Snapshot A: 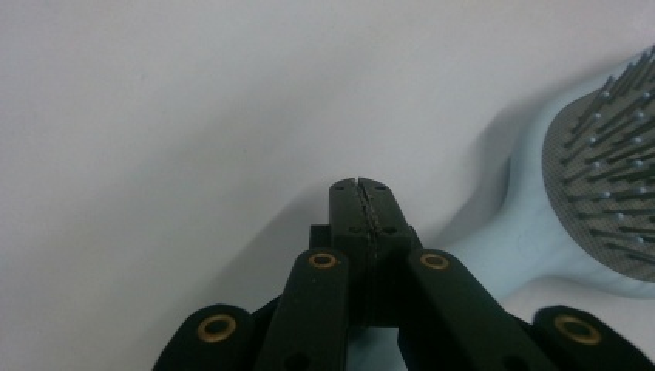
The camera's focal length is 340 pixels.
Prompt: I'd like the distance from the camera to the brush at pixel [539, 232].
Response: approximately 4.4 inches

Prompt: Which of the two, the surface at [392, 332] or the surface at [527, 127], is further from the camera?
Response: the surface at [527, 127]

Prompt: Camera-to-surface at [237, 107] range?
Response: approximately 5.2 inches

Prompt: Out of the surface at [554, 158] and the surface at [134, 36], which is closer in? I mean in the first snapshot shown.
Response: the surface at [554, 158]

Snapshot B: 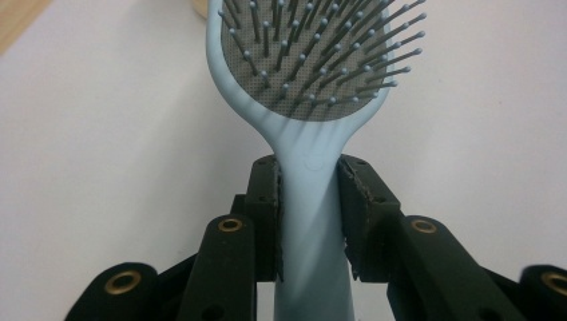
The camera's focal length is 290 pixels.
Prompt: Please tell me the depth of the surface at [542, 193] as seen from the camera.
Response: approximately 7.8 inches

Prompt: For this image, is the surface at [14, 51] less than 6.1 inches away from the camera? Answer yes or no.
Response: no

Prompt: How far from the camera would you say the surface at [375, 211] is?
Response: approximately 2.8 inches

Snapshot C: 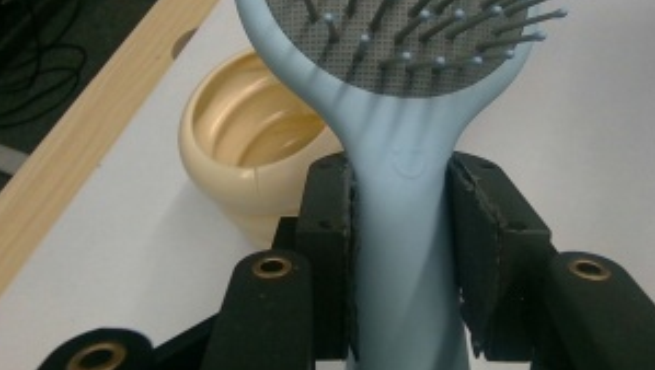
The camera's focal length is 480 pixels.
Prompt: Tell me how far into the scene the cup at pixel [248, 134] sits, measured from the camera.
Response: approximately 11.8 inches

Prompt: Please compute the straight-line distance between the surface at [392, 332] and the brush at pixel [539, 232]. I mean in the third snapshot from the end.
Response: approximately 2.5 inches

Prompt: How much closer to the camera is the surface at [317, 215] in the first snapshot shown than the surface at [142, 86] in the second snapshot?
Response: 5.1 inches

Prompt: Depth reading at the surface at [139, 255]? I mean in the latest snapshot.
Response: approximately 13.2 inches

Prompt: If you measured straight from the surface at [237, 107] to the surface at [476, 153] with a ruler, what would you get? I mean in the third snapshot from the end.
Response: approximately 3.7 inches

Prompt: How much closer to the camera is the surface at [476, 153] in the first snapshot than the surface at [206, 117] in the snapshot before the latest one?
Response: 4.2 inches

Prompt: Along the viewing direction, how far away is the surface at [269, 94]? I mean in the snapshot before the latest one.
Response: approximately 3.6 inches

